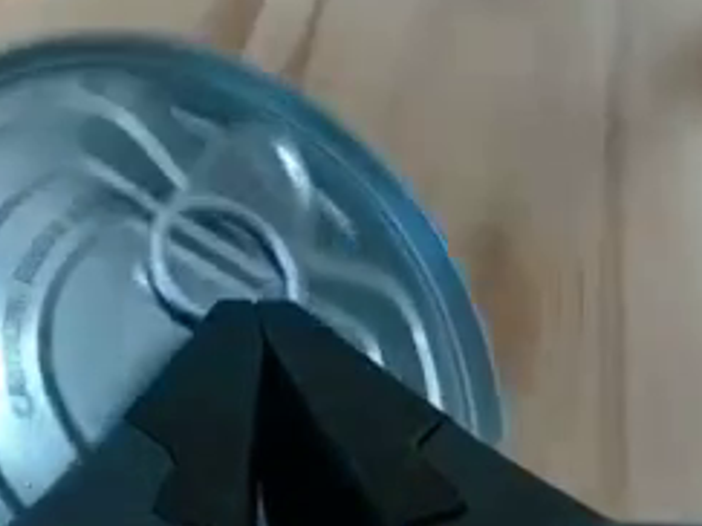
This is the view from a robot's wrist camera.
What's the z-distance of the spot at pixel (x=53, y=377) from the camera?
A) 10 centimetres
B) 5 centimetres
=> A
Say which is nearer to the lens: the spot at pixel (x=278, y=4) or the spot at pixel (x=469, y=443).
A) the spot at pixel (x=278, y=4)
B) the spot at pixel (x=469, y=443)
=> B
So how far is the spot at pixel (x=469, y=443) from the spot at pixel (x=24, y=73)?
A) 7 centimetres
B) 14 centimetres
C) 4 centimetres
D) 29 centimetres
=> A
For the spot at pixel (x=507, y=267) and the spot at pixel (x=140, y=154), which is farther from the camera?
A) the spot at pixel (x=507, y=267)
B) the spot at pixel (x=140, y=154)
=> A
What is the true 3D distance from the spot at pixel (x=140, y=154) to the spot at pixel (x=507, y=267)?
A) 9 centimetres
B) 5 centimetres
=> A
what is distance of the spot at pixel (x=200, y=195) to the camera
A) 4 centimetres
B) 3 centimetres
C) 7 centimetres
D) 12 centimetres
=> D
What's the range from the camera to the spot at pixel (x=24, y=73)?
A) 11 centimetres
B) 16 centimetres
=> A
